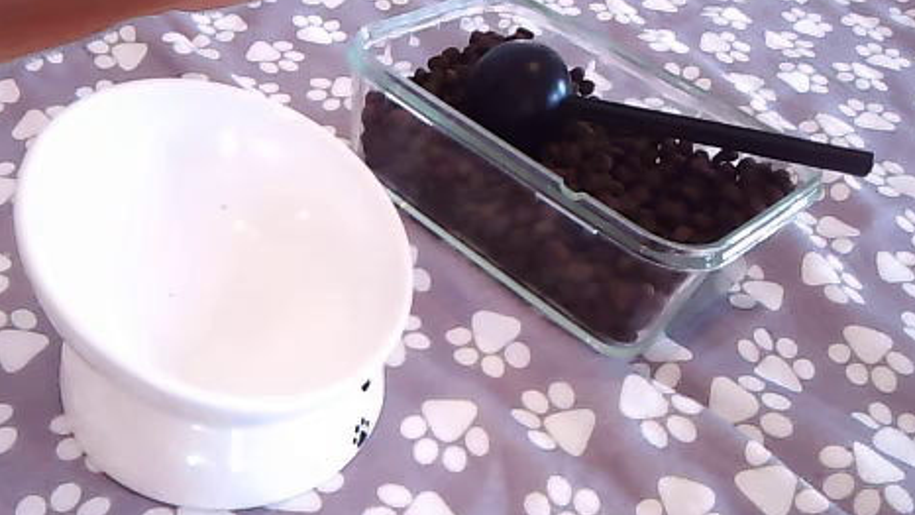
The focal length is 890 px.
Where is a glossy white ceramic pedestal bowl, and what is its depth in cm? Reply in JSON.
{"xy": [213, 250], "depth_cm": 32.2}
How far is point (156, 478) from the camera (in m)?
0.290
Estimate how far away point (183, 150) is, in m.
0.315
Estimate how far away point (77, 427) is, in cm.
30.6
